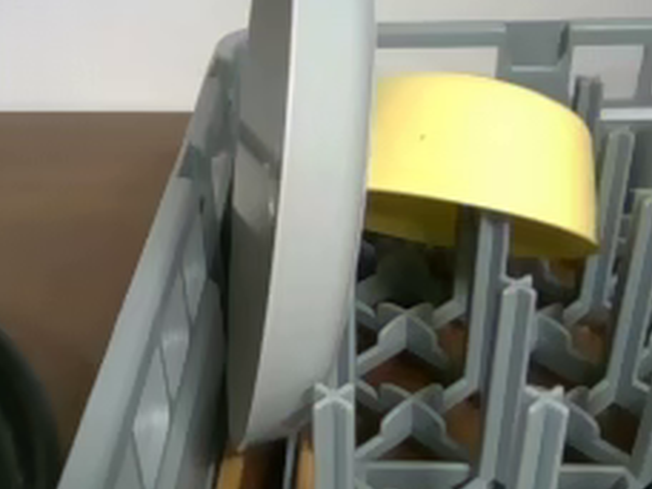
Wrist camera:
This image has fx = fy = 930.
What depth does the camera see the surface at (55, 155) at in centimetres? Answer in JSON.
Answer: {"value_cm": 58.5}
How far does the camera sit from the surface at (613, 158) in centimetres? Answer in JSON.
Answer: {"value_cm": 43.0}
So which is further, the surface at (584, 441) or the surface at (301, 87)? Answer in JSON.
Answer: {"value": "surface at (584, 441)"}
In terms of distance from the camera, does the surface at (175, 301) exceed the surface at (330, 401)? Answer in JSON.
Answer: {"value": true}
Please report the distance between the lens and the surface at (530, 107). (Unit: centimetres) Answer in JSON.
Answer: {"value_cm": 31.9}
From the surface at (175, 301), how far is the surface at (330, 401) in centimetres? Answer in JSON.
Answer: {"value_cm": 7.0}
